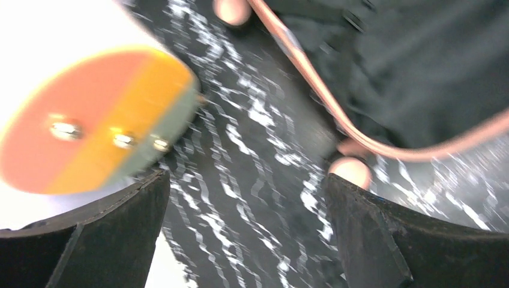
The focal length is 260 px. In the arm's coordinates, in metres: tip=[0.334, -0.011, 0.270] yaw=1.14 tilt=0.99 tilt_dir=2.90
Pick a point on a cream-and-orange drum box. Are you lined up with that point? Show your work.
Cream-and-orange drum box: at (101, 99)
Spot straight below the gripper: (295, 172)
Error right in the picture ≈ -0.174 m
Error up in the picture ≈ 0.076 m
Picture right, in the arm's axes = (cos(yaw), sin(yaw)) = (cos(1.14), sin(1.14)) = (0.418, 0.909)
Picture up, in the arm's axes = (-sin(yaw), cos(yaw)) = (-0.909, 0.418)
Move = error right · picture right + error up · picture up = -0.174 · (0.418, 0.909) + 0.076 · (-0.909, 0.418) = (-0.142, -0.126) m
New position = tip + move = (0.334, -0.011) + (-0.142, -0.126) = (0.192, -0.137) m
Length of the move = √((-0.142)² + (-0.126)²) = 0.190 m
Lined up (within 0.02 m)? 0.190 ≥ 0.02, so no
